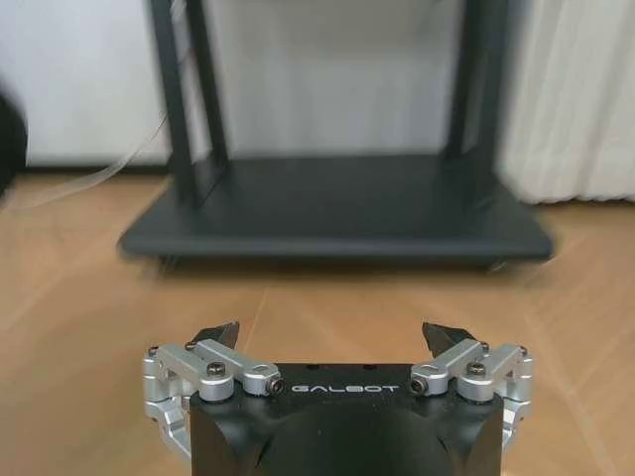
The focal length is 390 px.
the spot at column 85, row 459 observed depth - 38.6 cm
the spot at column 554, row 163 camera distance - 74.2 cm
the spot at column 215, row 154/the spot at column 35, row 331 farther from lens - the spot at column 215, row 154
more distant: the spot at column 330, row 116 or the spot at column 600, row 315 - the spot at column 330, row 116
3D dist the spot at column 80, row 165 to the spot at column 35, row 331 - 63.1 cm
the spot at column 600, row 315 / the spot at column 554, row 163 distance - 34.2 cm
the spot at column 80, row 165 distance to camera - 103.8 cm
